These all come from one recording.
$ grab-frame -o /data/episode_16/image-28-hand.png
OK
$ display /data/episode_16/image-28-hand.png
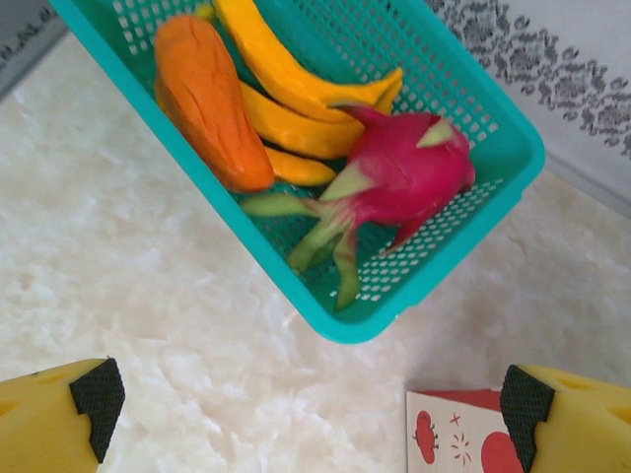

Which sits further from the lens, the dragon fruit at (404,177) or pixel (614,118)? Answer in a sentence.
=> When pixel (614,118) and the dragon fruit at (404,177) are compared by camera distance, the farther is pixel (614,118).
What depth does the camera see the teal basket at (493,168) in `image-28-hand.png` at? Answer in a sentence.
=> The teal basket at (493,168) in `image-28-hand.png` has a depth from the camera of 13.9 in.
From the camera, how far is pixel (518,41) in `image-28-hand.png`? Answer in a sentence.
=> The distance between the lens and pixel (518,41) in `image-28-hand.png` is 15.6 in.
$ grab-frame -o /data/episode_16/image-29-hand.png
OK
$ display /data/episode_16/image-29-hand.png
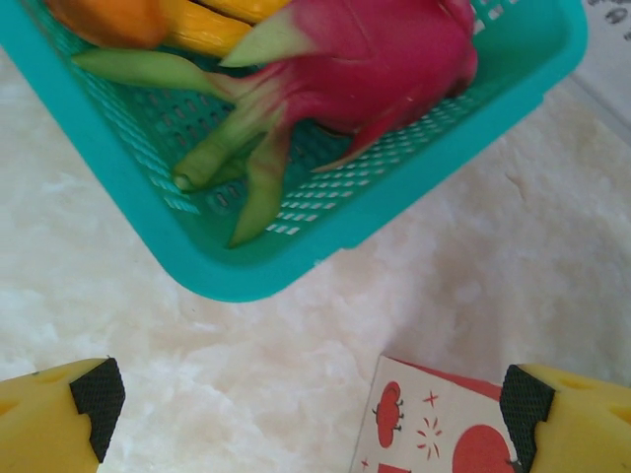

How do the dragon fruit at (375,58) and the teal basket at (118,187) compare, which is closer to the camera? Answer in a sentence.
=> Between the dragon fruit at (375,58) and the teal basket at (118,187), the lens is nearest to the teal basket.
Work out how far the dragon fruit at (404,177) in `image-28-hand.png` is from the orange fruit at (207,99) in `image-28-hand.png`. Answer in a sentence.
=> Measured in 3D, the distance from the dragon fruit at (404,177) in `image-28-hand.png` to the orange fruit at (207,99) in `image-28-hand.png` is 6.3 in.
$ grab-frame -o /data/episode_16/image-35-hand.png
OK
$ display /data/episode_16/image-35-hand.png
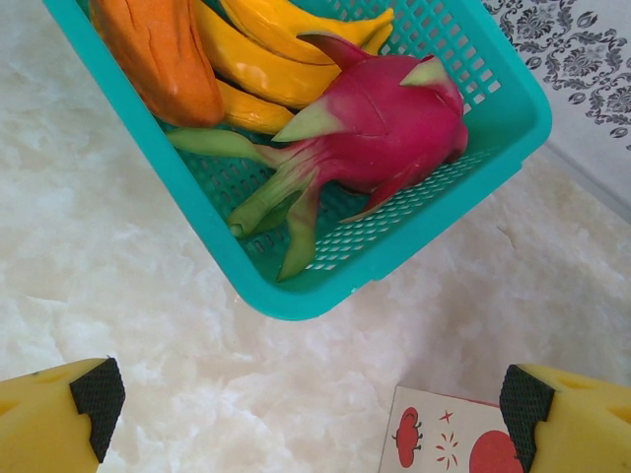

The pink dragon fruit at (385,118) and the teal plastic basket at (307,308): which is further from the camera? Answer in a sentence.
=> Ranking the pink dragon fruit at (385,118) and the teal plastic basket at (307,308) by depth, the farther comes out as the pink dragon fruit.
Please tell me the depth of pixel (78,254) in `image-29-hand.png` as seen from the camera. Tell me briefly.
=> Pixel (78,254) in `image-29-hand.png` lies at roughly 8.7 in from the camera.
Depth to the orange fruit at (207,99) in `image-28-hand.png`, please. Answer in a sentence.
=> From the lens, the orange fruit at (207,99) in `image-28-hand.png` is about 11.3 in away.
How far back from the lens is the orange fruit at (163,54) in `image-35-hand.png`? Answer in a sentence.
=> The orange fruit at (163,54) in `image-35-hand.png` lies at roughly 8.7 in from the camera.
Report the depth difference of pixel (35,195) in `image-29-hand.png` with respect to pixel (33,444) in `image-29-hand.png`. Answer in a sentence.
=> The front-to-back separation from pixel (33,444) in `image-29-hand.png` back to pixel (35,195) in `image-29-hand.png` is 6.0 in.
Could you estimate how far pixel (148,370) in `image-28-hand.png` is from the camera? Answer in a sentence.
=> Looking through the camera, pixel (148,370) in `image-28-hand.png` is about 12.0 in away.
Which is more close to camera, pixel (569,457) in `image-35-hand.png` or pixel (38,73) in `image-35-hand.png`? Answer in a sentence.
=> When pixel (569,457) in `image-35-hand.png` and pixel (38,73) in `image-35-hand.png` are compared by distance to the camera, the closer is pixel (569,457) in `image-35-hand.png`.
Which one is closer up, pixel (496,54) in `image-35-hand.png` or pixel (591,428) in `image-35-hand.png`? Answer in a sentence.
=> Between pixel (496,54) in `image-35-hand.png` and pixel (591,428) in `image-35-hand.png`, the one closer to the camera is pixel (591,428) in `image-35-hand.png`.
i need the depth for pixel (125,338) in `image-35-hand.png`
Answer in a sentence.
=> Along the camera's viewing axis, pixel (125,338) in `image-35-hand.png` is 9.9 in out.
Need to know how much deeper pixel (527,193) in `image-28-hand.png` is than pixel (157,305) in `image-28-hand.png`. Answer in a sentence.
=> The offset in depth of pixel (527,193) in `image-28-hand.png` relative to pixel (157,305) in `image-28-hand.png` is 5.1 in.
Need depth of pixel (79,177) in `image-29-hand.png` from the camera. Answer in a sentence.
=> The distance from the camera to pixel (79,177) in `image-29-hand.png` is 8.9 in.
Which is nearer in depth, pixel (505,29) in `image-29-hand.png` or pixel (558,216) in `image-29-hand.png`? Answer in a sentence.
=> For pixel (505,29) in `image-29-hand.png` versus pixel (558,216) in `image-29-hand.png`, closer to the camera is pixel (505,29) in `image-29-hand.png`.
